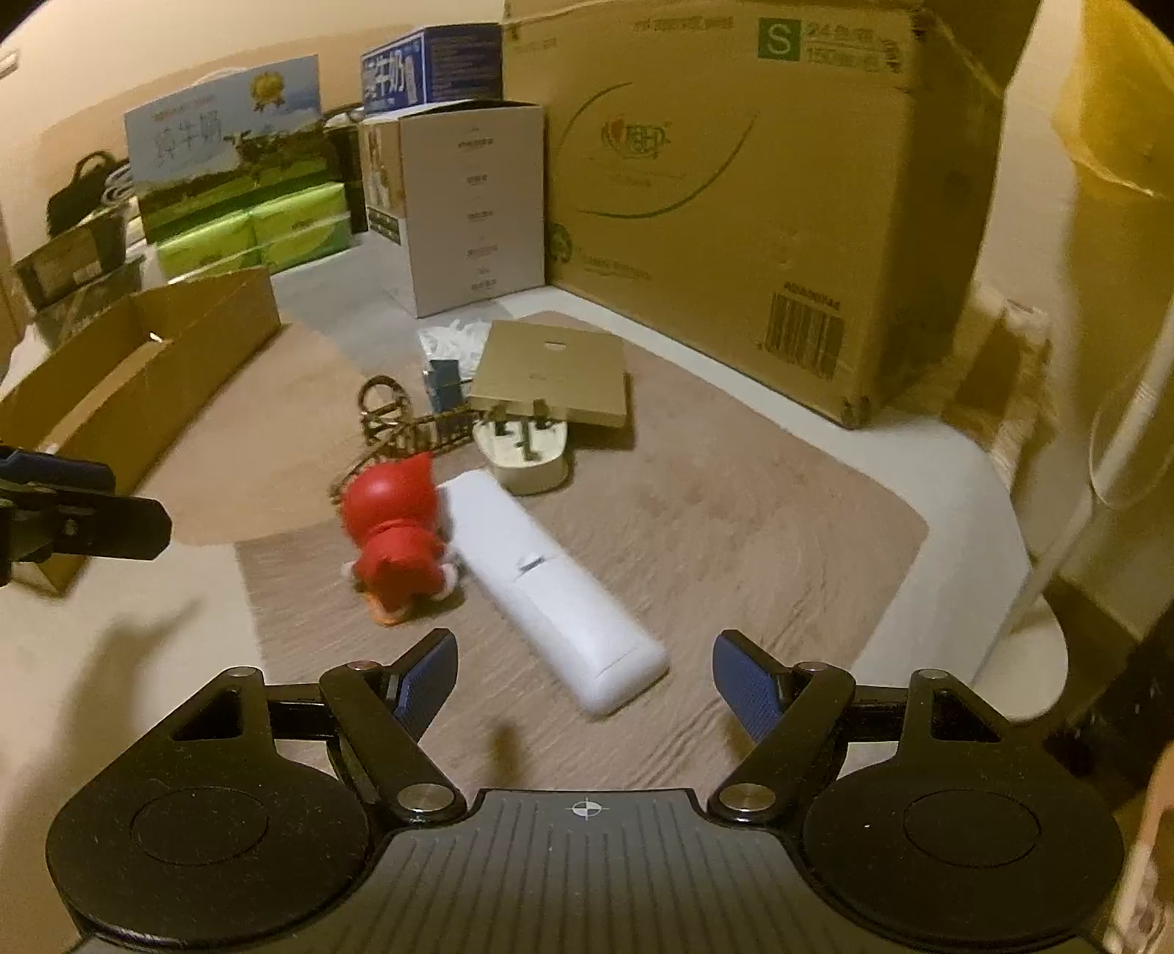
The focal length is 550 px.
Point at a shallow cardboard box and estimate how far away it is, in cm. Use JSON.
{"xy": [148, 376], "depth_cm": 28.5}
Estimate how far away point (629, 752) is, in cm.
18.1
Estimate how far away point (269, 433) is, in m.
0.324
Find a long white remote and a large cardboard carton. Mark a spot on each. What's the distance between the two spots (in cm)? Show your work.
Long white remote: at (605, 657), depth ~ 19.6 cm
Large cardboard carton: at (768, 183), depth ~ 27.8 cm
Difference across the image ~ 27.2 cm
Depth difference = 27.8 - 19.6 = 8.2 cm
Distance = sqrt(difference across the image**2 + depth difference**2) = sqrt(27.2**2 + 8.2**2) = 28.4 cm
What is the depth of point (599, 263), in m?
0.433
